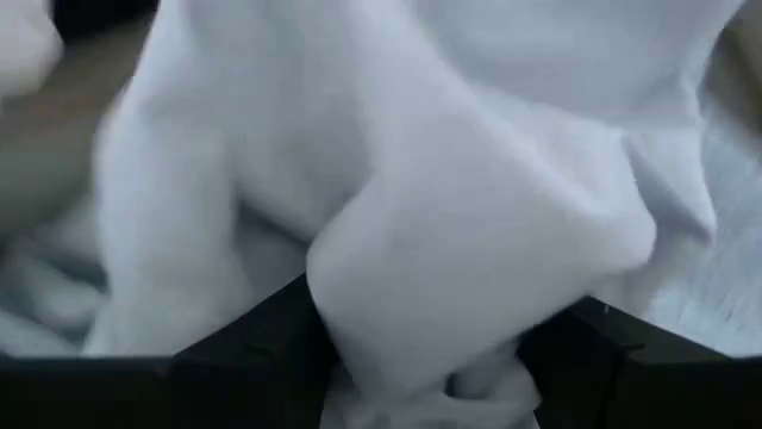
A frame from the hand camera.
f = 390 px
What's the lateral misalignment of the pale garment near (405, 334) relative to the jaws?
left: 0.6 cm

